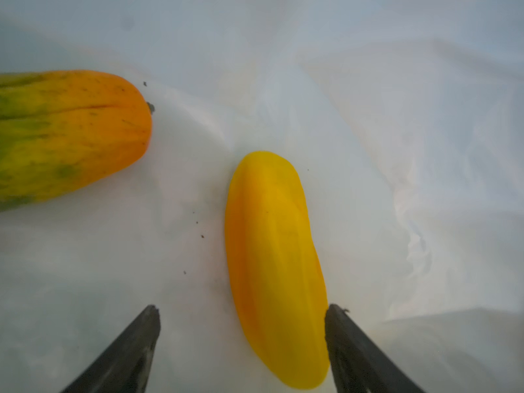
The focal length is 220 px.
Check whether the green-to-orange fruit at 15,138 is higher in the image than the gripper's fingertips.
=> Yes
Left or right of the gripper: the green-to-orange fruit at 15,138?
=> Left
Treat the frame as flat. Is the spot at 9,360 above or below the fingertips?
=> Below
